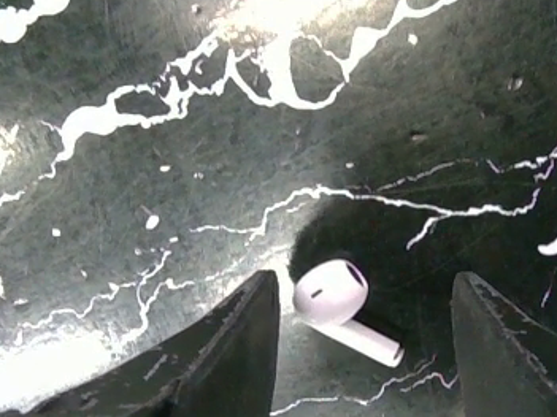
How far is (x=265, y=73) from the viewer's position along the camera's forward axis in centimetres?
15.5

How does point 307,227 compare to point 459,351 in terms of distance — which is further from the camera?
point 307,227

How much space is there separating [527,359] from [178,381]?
49mm

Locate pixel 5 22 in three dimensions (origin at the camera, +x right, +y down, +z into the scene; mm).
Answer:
(-72, -50, 176)

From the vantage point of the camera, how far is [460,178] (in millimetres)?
144

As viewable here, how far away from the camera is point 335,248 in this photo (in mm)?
158

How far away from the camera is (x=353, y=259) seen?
0.157 m

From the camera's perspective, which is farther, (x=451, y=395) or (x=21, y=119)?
(x=21, y=119)

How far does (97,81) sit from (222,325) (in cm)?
8.9

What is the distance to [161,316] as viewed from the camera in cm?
17.8

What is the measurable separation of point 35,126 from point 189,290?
2.42 inches

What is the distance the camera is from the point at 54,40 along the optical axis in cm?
17.2

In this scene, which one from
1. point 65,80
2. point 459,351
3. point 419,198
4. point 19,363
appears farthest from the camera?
point 19,363

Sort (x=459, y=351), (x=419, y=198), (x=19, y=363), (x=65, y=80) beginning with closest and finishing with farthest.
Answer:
(x=459, y=351), (x=419, y=198), (x=65, y=80), (x=19, y=363)

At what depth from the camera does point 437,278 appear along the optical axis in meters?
0.151

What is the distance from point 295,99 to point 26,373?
11.7 cm

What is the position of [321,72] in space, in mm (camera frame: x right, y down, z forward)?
(11, -33, 151)

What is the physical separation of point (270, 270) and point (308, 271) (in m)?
0.010

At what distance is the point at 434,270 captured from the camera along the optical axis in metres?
0.151

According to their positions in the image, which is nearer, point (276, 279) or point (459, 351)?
point (459, 351)

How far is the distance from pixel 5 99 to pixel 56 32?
0.080ft

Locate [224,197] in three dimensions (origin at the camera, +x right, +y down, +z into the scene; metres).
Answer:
(-0.013, -0.003, 0.165)

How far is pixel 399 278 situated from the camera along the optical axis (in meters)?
0.154
